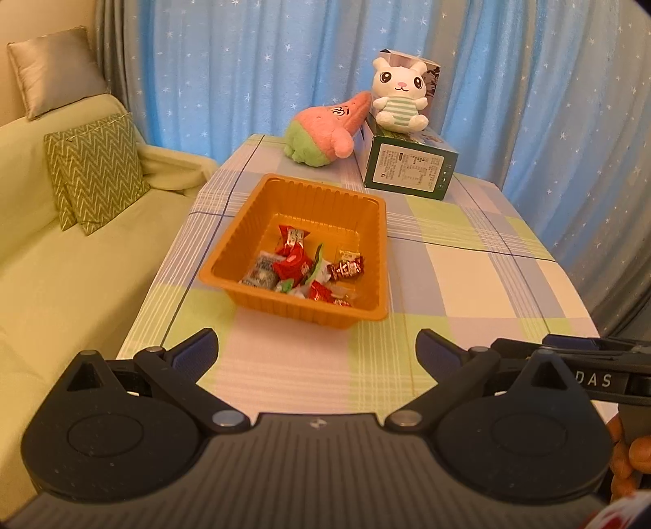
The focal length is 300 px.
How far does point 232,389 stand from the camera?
297 mm

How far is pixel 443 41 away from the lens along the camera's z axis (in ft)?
2.141

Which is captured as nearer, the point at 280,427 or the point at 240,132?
the point at 280,427

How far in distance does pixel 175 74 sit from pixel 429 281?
49.85 inches

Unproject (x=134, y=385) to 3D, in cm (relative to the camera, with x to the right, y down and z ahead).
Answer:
(-6.0, 4.2, 8.0)

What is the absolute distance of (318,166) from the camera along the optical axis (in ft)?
2.353

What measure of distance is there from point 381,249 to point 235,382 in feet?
0.842

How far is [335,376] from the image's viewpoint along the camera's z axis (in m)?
0.329

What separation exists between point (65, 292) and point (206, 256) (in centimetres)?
67.0

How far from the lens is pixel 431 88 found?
64.6 centimetres

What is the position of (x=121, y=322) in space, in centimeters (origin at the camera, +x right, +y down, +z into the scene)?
(-57.8, 19.3, 74.7)

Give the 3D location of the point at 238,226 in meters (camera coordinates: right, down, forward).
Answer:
(-0.108, -0.043, 0.405)

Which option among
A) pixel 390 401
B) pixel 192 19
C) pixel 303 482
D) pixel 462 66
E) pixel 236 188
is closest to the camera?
pixel 303 482

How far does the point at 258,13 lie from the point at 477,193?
0.943 metres

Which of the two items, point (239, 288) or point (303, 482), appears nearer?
point (303, 482)

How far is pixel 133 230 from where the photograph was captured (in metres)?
0.957

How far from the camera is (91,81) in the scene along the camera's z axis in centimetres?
88.8

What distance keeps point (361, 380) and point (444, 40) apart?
884 mm

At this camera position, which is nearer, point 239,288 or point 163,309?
point 239,288

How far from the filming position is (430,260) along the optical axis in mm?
516

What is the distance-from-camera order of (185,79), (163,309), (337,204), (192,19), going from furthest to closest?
(185,79) → (192,19) → (337,204) → (163,309)

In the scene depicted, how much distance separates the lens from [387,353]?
0.362m

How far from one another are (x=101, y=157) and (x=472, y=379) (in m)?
1.246
